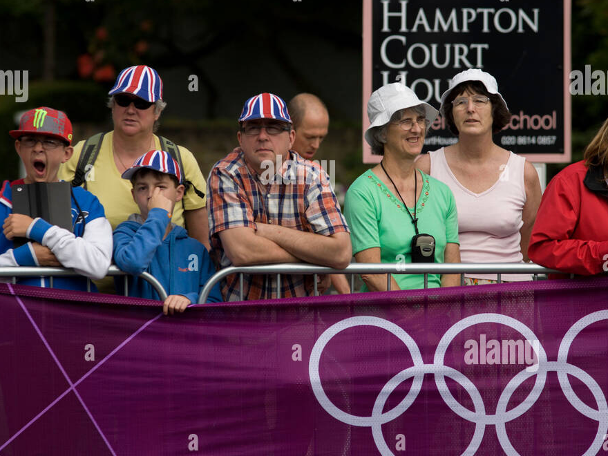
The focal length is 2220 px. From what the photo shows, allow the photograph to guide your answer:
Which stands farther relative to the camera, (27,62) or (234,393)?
(27,62)

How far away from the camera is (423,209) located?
1117cm

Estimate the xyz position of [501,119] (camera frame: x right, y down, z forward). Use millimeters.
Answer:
(1116, -610, 12506)

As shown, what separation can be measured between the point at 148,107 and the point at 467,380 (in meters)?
2.53

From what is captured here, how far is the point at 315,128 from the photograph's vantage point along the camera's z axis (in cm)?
1344

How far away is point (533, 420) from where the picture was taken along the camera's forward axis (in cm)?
1043

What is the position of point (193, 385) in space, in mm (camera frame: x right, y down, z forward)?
(-518, 734, 10358)

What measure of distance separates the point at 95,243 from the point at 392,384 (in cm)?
155

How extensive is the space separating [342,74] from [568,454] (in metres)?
54.7

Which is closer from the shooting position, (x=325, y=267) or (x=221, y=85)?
(x=325, y=267)

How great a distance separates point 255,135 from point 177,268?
754 millimetres

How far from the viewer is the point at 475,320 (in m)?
10.4

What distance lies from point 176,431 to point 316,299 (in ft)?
2.96

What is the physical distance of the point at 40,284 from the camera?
34.4ft

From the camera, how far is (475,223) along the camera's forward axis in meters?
11.6

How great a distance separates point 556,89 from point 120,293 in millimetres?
5194

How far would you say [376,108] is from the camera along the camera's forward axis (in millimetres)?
11816

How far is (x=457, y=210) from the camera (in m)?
11.6

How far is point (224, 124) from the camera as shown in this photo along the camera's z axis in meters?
54.3

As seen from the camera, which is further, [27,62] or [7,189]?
[27,62]

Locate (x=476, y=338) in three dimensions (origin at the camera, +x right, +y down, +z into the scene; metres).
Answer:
(0.81, 0.52, 10.43)
